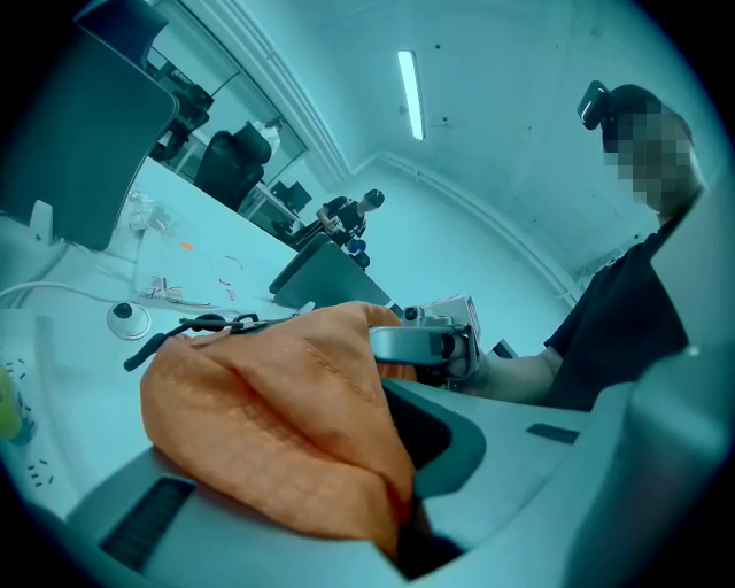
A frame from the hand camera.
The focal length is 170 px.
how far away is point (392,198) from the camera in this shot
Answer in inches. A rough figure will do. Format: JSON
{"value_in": 102}
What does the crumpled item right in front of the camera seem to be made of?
Soft woven fabric
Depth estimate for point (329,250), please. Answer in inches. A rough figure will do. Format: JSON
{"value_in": 17}
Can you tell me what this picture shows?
A fisheye view of a bright office-like room, with an orange cloth item close to the camera, a person in dark clothes holding a device at the right, and another person and some chairs farther back.
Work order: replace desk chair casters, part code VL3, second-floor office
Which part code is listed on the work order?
VL3
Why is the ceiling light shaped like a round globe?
It isn't; it's a long, straight strip.
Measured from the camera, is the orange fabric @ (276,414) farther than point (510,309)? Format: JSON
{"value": false}
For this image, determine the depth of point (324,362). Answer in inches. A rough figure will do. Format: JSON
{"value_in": 3}
